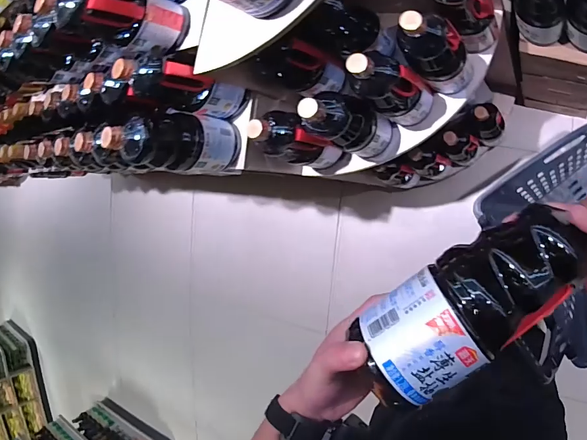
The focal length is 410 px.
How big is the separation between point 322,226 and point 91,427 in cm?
222.5

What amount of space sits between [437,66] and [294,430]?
58.7cm

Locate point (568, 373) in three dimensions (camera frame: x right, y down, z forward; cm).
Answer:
(103.9, 54.6, 120.8)

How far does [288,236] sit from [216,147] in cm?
102.6

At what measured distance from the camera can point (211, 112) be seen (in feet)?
2.33

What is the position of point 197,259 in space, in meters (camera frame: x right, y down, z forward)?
(-0.483, 0.183, 2.002)

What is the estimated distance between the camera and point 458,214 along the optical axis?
129.7 centimetres

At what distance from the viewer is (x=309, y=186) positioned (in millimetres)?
1627

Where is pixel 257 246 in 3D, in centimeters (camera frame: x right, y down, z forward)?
(-15.8, 11.6, 179.6)

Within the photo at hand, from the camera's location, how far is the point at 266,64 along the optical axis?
2.156 ft

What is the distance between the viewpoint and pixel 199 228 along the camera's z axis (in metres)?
1.98

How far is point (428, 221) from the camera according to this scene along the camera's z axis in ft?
4.49

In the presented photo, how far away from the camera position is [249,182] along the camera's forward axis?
1.80 meters

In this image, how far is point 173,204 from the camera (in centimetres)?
214.2

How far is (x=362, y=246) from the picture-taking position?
1.51 metres
